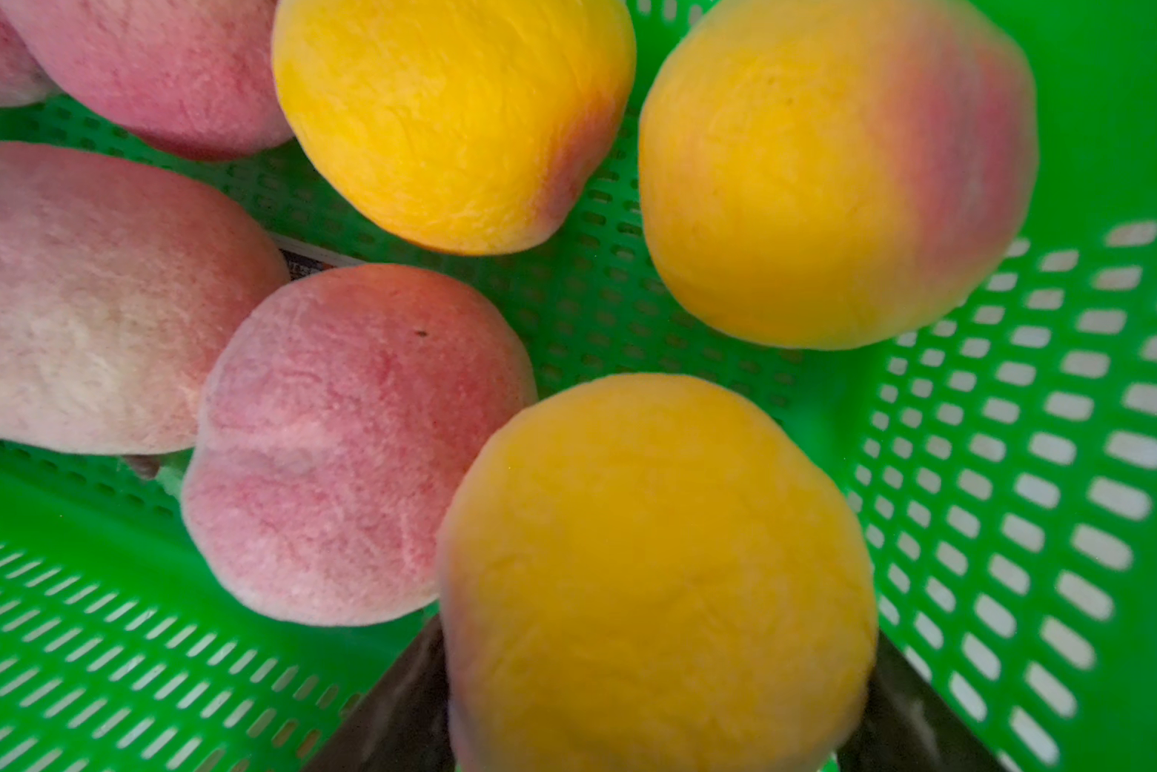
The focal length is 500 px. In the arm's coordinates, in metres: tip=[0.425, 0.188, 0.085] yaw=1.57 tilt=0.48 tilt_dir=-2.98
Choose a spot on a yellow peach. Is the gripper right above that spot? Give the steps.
Yellow peach: pixel (655, 576)
Where the gripper would land: (642, 635)
Offset right in the image ≈ 0.004 m
Offset up in the image ≈ 0.023 m
Image right, in the arm's axes = (cos(yaw), sin(yaw)) = (cos(1.57), sin(1.57)) = (0.001, 1.000)
Image up, in the arm's axes = (-sin(yaw), cos(yaw)) = (-1.000, 0.001)
Move = offset right × image right + offset up × image up = 0.004 × (0.001, 1.000) + 0.023 × (-1.000, 0.001) = (-0.023, 0.004) m
Target = tip + move = (0.425, 0.188) + (-0.023, 0.004) = (0.402, 0.192) m
Length of the move = √((-0.023)² + 0.004²) = 0.023 m
Lined up (within 0.02 m)? 0.023 ≥ 0.02, so no
